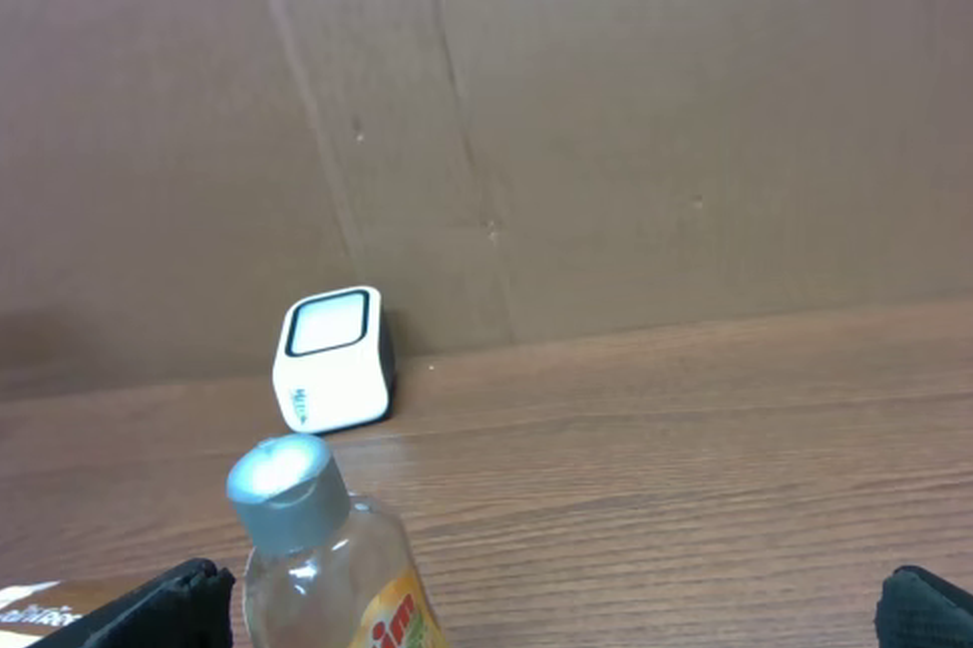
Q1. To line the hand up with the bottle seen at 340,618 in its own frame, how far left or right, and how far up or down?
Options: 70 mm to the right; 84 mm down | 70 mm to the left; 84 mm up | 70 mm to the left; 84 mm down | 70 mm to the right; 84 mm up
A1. 70 mm to the left; 84 mm down

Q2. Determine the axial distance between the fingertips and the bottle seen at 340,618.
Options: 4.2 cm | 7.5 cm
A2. 7.5 cm

